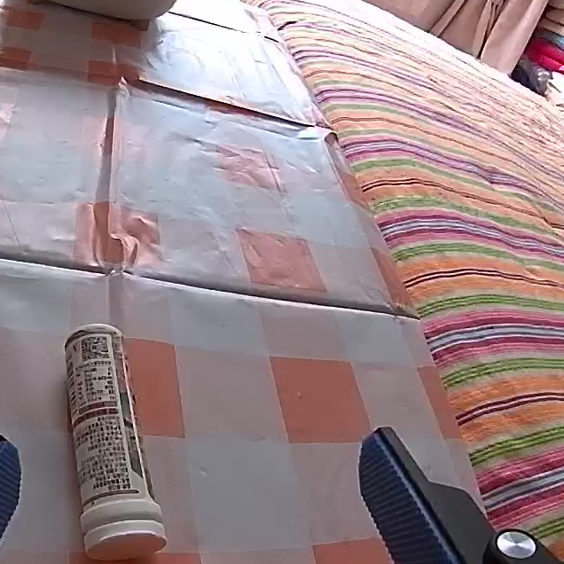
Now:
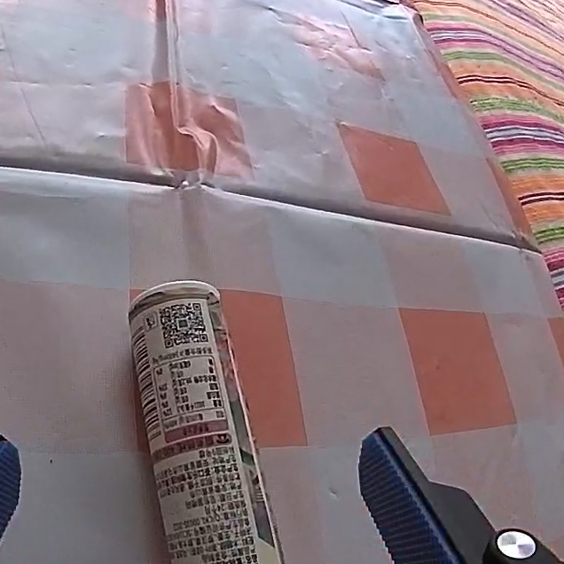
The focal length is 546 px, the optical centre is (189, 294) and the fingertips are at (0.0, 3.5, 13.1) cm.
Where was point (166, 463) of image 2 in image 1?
[78, 427]
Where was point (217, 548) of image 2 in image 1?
[104, 473]
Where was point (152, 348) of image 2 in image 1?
[75, 362]
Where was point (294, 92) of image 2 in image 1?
[205, 206]
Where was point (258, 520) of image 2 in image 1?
[133, 461]
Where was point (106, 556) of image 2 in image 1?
[40, 495]
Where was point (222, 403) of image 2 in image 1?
[114, 392]
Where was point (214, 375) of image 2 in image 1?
[110, 376]
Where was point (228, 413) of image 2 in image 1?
[117, 398]
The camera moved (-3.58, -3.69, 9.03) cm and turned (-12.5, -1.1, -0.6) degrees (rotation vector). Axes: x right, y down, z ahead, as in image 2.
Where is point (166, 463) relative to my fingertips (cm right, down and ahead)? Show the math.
Same point in image 1: (78, 427)
Lens distortion: small
Corrected for the turn = (78, 427) rotated by (12.5, 1.1, 0.6) degrees = (91, 304)
Disparity in y = 304 − 463 = -159 px
Pixels from centre = 304 − 294 = 10 px
Depth = (focal length × move down − pixels from centre × move ahead) / disparity = (546 × (-3.69) − 10 × 9.03) / (-159) = (-2014.74 − 90.3) / (-159) = -2105.04 / (-159) = 13.2 cm
Right of the camera = (x − centre x) × depth / focal length = (166 − 189) × 13.2 / 546 = -0.6 cm
Down from the camera = (y − centre y) × depth / focal length = (463 − 294) × 13.2 / 546 = 4.1 cm
From the fingertips = (right, down, depth) − fingertips = (-0.6, 4.1, 13.2) − (0.0, 3.5, 13.1) = (-0.6, 0.6, 0.1) cm
Would the fingertips close on that exact spot? yes
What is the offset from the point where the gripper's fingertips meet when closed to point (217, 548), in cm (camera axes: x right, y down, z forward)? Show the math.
Same point in image 1: (104, 473)
Lens distortion: large, but it mostly cancels out here
Corrected for the turn = (104, 473) rotated by (12.5, 1.1, 0.6) degrees = (117, 347)
Disparity in y = 347 − 548 = -201 px
Pixels from centre = 347 − 294 = 53 px
Depth = (focal length × move down − pixels from centre × move ahead) / disparity = (546 × (-3.69) − 53 × 9.03) / (-201) = (-2014.74 − 478.59) / (-201) = -2493.33 / (-201) = 12.4 cm
Right of the camera ≈ 0.7 cm
Down from the camera ≈ 6.3 cm
From the fingertips = (right, down, depth) − fingertips = (0.7, 6.3, 12.4) − (0.0, 3.5, 13.1) = (0.7, 2.8, -0.7) cm
Would the fingertips close on that exact spot? no
